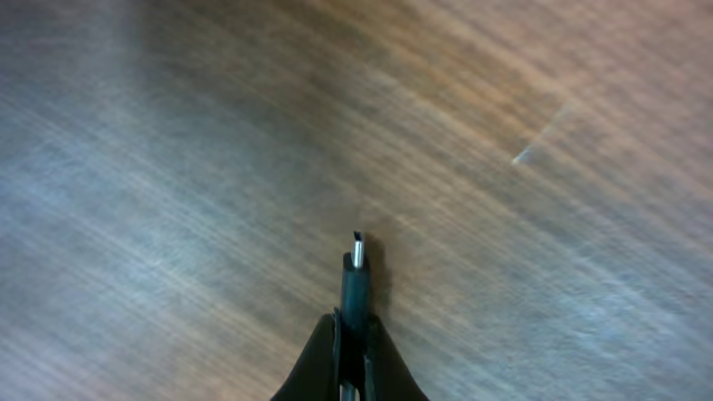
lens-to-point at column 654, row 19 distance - 8 centimeters
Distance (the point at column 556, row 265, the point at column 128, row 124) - 12 centimeters
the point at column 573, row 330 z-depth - 9 centimeters
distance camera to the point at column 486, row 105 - 9 centimeters
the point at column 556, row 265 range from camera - 9 centimeters
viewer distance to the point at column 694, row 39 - 8 centimeters
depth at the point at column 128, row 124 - 10 centimeters
